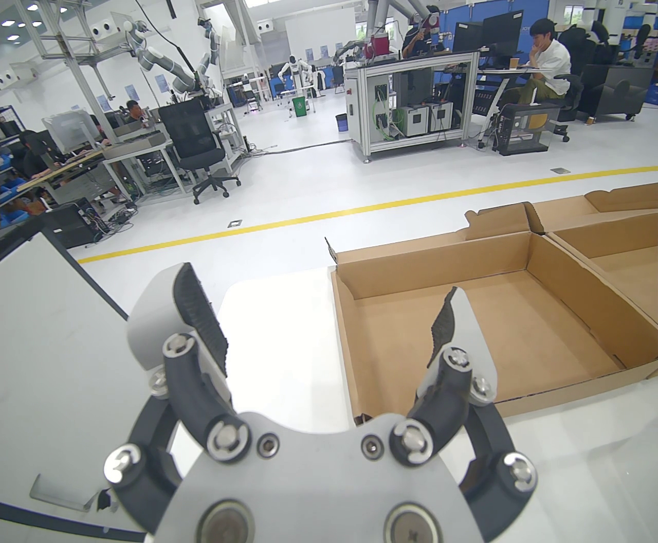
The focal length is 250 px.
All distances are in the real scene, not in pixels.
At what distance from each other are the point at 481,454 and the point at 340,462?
4.7 centimetres

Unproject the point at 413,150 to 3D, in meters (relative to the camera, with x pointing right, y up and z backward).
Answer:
(1.132, 1.506, -2.935)

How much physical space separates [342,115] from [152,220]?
3.27 m

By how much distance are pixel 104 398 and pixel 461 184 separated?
103.75 inches

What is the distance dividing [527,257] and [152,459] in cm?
50.0

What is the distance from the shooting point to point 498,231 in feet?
1.33

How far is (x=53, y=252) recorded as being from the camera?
41.2 cm

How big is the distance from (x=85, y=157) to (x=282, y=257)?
3218 mm

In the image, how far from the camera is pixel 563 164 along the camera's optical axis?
2.19m

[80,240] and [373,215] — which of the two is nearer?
[373,215]

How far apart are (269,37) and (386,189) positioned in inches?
210.90

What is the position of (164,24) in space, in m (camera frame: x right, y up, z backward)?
(-2.282, 3.652, -3.234)

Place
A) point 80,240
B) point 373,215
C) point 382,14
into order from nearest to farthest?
point 373,215, point 382,14, point 80,240

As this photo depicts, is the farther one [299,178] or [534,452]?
[299,178]

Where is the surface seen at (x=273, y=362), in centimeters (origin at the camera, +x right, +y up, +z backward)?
(-6.8, -12.8, -35.7)

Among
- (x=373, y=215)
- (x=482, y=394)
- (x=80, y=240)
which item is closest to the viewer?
(x=482, y=394)

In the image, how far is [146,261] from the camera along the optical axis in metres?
2.15

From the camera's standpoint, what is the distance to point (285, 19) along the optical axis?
470.1cm

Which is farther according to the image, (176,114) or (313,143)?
(313,143)

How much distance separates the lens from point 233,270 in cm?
181.1

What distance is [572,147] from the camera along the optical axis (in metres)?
2.40

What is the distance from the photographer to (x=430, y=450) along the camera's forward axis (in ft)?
0.19

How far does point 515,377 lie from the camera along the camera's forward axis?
0.27 m
